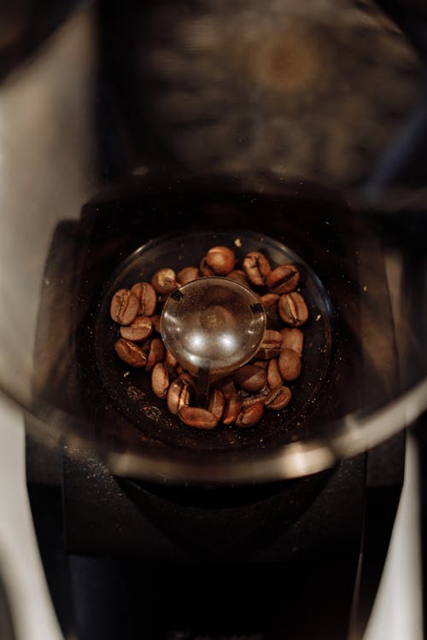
distance camera to the pile of coffee beans at [250, 376] (mm): 298
viewer distance to the roasted coffee bean at [197, 417] (mm): 283
3D dist the roasted coffee bean at [197, 417] to the point at [19, 548] (mm): 77
3D distance between the pile of coffee beans at [250, 376] and the point at [302, 194] (mm): 60
